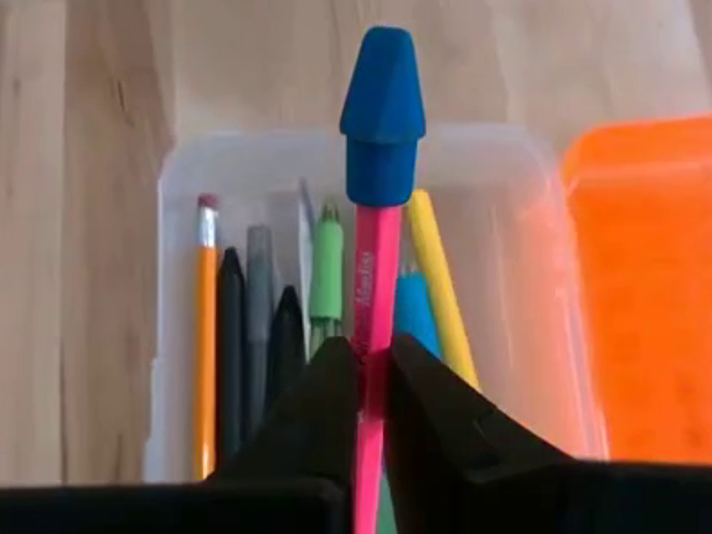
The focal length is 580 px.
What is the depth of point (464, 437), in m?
0.066
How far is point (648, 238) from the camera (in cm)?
22.1
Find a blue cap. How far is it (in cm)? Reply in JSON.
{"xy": [382, 115], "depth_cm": 8.9}
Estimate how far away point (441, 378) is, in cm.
8.3
